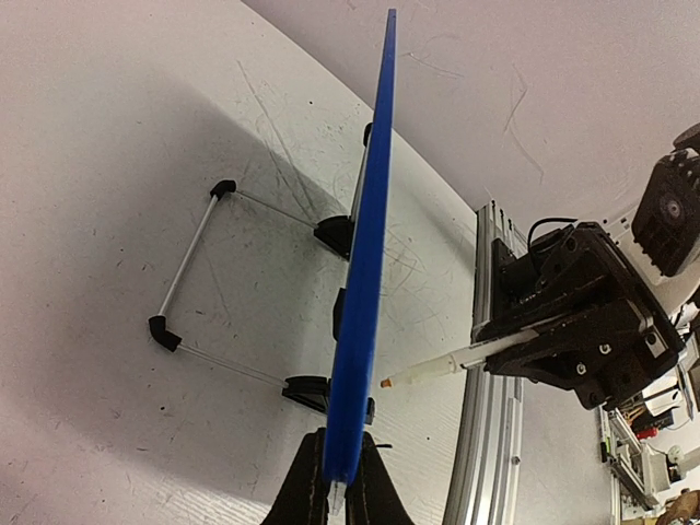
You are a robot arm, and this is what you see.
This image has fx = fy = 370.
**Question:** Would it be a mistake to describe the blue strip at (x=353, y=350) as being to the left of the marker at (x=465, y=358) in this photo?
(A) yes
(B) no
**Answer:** B

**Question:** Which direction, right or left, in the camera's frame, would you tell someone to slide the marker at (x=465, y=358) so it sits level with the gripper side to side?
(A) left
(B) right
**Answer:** A

